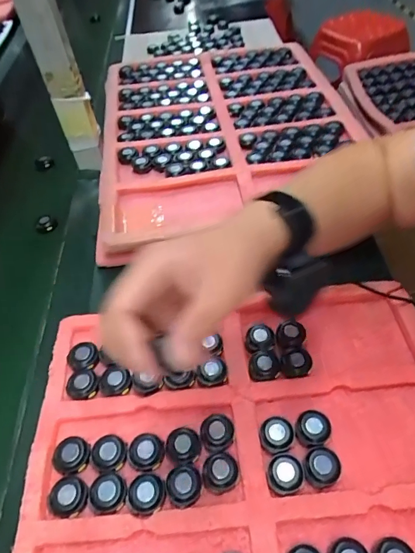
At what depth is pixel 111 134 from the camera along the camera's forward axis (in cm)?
64.2

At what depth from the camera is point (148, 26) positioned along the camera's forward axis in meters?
1.149

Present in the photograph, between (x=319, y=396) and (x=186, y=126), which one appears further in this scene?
(x=186, y=126)

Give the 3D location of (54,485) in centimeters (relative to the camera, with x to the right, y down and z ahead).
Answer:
(-12.5, 17.1, 33.2)

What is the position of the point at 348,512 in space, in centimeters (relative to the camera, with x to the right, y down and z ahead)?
(10.7, 18.0, 30.9)

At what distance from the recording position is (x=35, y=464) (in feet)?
1.113

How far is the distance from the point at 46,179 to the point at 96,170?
0.322 ft

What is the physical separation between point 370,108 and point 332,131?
330mm

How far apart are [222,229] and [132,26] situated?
110.0cm

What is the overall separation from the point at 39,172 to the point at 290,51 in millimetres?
537

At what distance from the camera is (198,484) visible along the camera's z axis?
32.4 centimetres

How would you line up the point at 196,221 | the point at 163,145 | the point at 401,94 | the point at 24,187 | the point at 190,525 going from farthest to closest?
the point at 401,94 → the point at 24,187 → the point at 163,145 → the point at 196,221 → the point at 190,525

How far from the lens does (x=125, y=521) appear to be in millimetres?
310

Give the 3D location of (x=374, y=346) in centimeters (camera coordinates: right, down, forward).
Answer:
(16.6, 7.0, 40.3)

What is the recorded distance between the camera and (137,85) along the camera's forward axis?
74.3 cm

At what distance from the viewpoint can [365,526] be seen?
0.308 meters

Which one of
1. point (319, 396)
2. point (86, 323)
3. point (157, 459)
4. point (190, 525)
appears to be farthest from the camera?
point (86, 323)

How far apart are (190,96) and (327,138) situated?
26.6 centimetres

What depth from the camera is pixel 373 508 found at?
312mm

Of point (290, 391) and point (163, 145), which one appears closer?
point (290, 391)

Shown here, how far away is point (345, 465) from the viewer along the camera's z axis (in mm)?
334

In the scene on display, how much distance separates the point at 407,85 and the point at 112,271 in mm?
791

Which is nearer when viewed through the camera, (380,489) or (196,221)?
(380,489)
